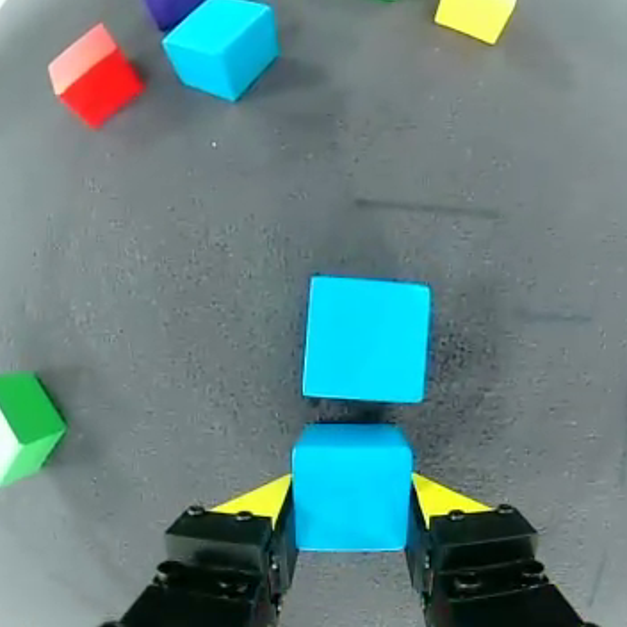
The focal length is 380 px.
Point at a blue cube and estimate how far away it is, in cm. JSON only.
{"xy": [366, 330], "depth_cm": 9.2}
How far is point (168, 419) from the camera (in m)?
0.116
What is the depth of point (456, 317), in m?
0.125
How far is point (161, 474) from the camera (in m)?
0.115
